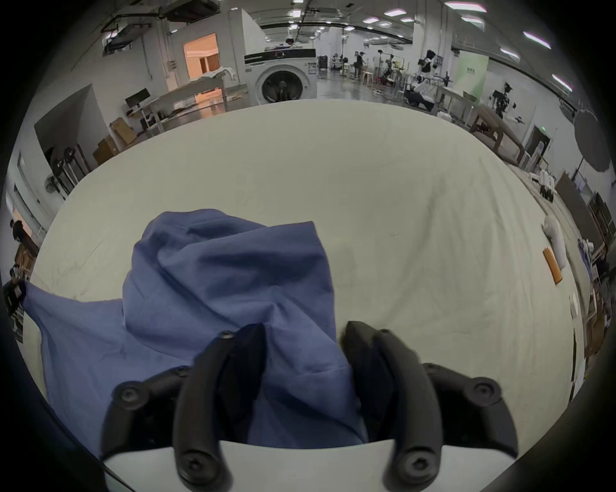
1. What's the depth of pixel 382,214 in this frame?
164 millimetres
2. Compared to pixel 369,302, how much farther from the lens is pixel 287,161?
100 millimetres
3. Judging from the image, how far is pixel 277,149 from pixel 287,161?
41 millimetres
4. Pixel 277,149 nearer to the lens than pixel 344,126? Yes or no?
Yes
